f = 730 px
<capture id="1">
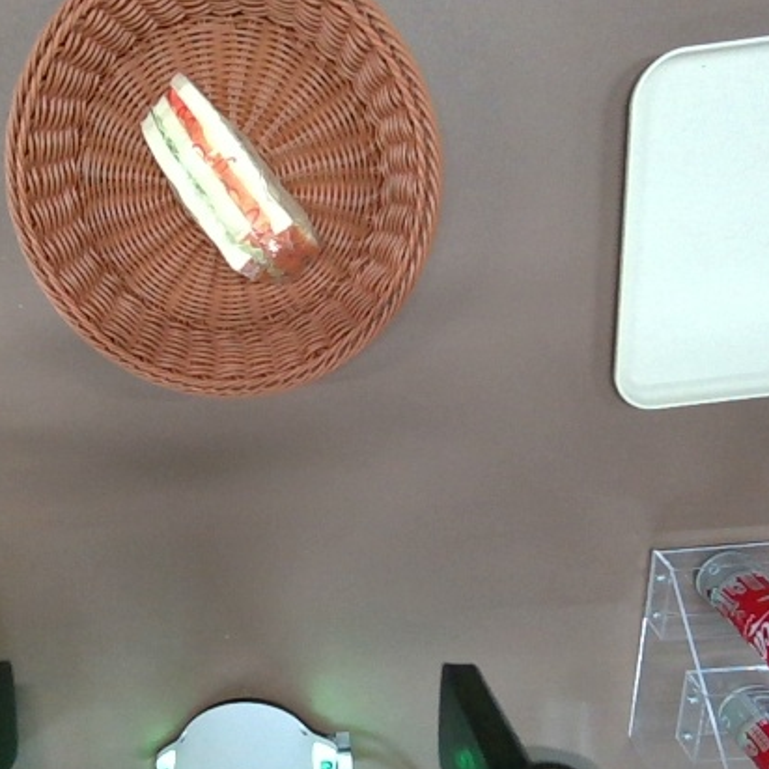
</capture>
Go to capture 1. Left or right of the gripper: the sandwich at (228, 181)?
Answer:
left
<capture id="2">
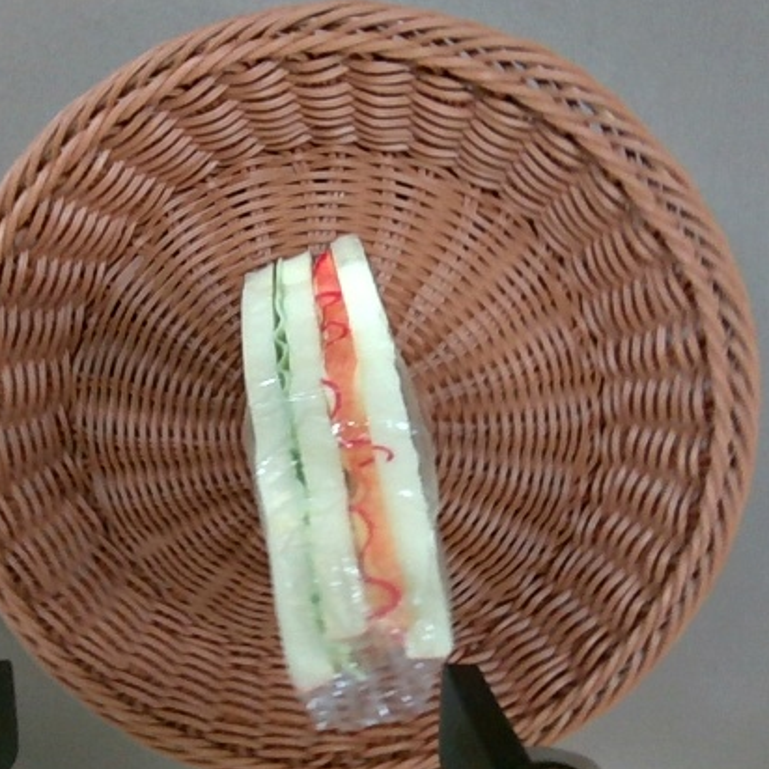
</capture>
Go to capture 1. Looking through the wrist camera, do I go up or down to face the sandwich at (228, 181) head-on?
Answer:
up
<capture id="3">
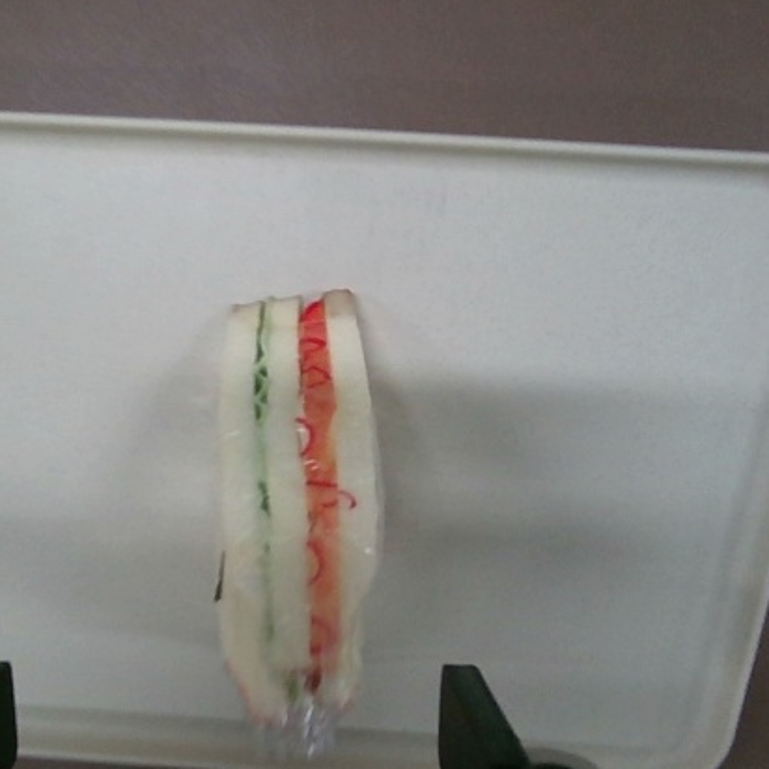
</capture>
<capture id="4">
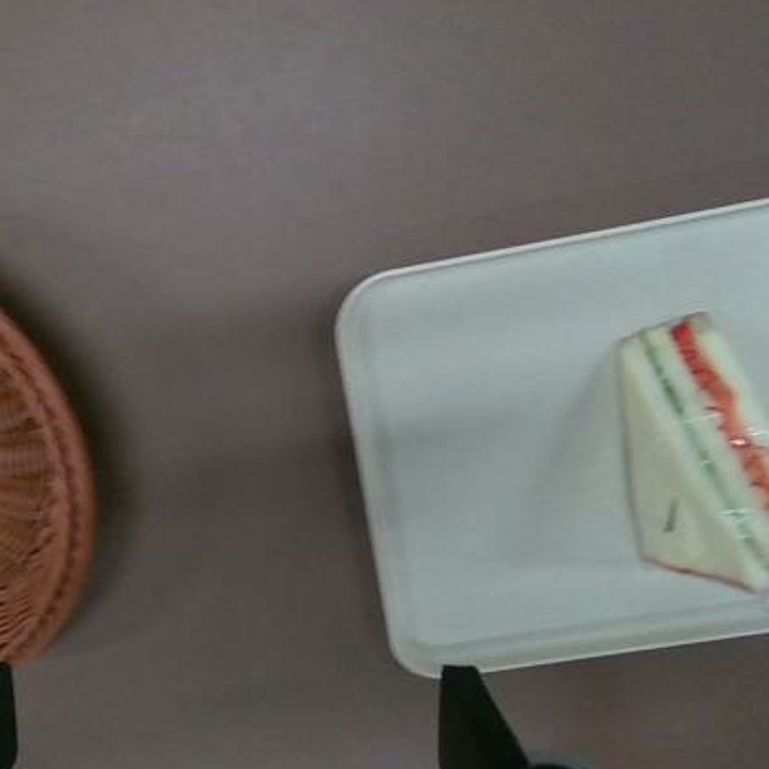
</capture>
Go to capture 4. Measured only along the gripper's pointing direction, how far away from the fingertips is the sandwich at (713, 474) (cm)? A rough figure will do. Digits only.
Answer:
20
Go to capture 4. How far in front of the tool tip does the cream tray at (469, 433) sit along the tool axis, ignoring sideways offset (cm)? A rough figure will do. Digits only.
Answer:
27
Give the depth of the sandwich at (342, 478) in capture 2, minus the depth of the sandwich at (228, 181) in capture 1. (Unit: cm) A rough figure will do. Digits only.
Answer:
-22
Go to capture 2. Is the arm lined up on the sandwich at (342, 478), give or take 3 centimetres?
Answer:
no
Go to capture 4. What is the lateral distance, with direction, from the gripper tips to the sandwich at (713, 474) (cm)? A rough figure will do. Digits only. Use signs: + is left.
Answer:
-23
